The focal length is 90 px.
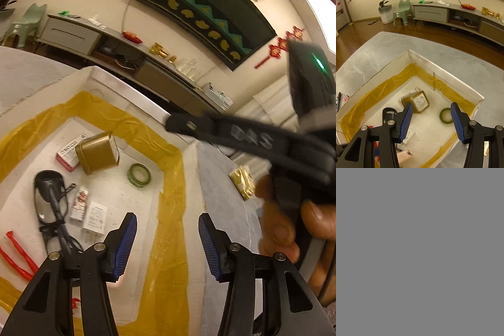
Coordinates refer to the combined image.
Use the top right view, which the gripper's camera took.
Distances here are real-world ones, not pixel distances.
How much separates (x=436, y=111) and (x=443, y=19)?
54.35 inches

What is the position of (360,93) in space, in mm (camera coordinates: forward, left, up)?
(197, 146, -24)

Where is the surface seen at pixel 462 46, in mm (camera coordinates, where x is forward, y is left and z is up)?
(1093, -552, 492)

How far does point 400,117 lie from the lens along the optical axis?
0.296ft

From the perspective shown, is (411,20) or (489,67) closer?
(489,67)

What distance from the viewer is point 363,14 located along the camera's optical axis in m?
2.413

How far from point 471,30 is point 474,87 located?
1.158m

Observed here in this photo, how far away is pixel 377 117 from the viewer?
0.900 feet

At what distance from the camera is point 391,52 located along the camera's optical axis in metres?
0.443

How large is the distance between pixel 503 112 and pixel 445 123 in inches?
8.53

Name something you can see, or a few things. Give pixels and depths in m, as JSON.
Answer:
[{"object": "box", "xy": [447, 73], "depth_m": 0.187}]

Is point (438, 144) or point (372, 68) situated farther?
point (372, 68)

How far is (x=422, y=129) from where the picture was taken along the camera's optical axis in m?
0.244

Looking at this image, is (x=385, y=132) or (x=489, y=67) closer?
(x=385, y=132)

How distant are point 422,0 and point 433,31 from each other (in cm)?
65.8

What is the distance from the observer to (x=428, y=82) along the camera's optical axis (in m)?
0.285

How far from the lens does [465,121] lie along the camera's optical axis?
0.074 m

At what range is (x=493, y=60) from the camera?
91.5 cm
